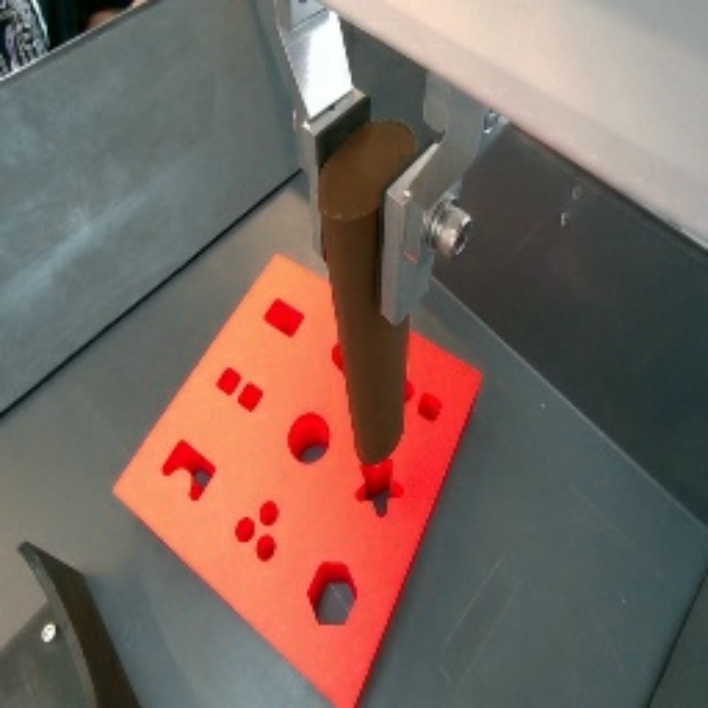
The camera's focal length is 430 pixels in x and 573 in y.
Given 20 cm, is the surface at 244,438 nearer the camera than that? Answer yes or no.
No
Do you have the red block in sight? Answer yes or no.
Yes
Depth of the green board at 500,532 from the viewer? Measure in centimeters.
Not in view
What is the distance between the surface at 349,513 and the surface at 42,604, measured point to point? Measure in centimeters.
27.0
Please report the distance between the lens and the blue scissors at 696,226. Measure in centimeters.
Can't see any blue scissors
